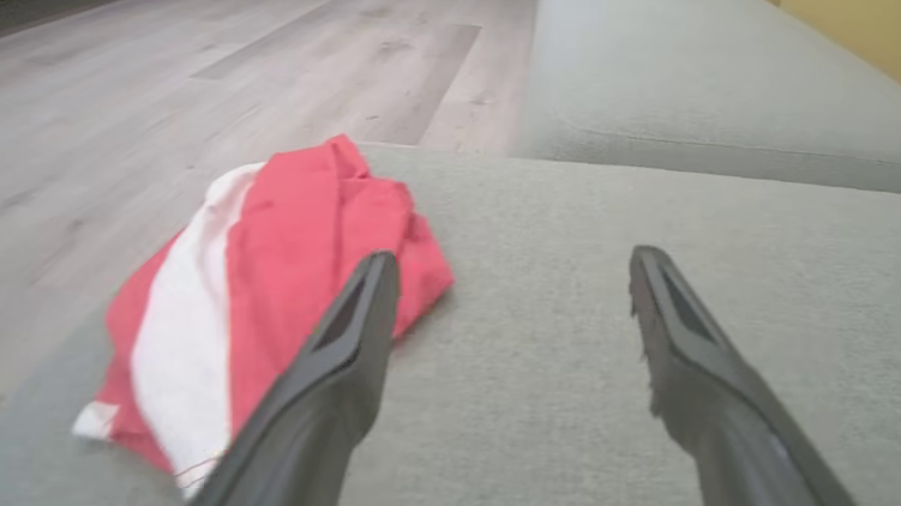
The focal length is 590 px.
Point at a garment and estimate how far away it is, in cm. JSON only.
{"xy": [220, 306], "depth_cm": 25.8}
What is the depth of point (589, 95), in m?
0.722
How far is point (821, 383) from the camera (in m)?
0.278
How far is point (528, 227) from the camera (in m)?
0.388
